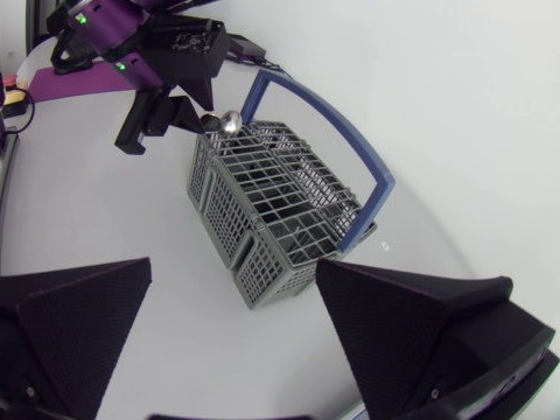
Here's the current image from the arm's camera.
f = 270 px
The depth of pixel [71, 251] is 10.0 in.
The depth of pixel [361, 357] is 3.1 in.
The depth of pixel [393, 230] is 21.1 in.
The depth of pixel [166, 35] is 6.1 in.
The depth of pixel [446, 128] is 22.6 in.
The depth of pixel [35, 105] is 14.7 in.
